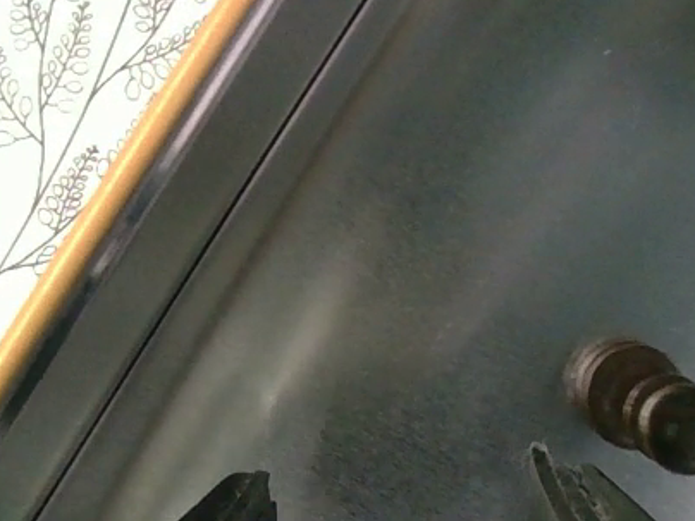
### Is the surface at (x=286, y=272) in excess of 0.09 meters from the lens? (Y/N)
Y

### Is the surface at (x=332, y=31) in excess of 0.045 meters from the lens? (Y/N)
Y

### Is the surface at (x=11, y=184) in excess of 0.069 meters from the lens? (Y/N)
Y

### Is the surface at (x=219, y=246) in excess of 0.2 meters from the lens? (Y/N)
N

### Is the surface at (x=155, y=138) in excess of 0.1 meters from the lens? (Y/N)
N

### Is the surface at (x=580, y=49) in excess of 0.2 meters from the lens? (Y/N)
N

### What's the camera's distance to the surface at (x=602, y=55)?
~0.111 meters

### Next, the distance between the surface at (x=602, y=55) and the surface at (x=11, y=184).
~0.095 meters

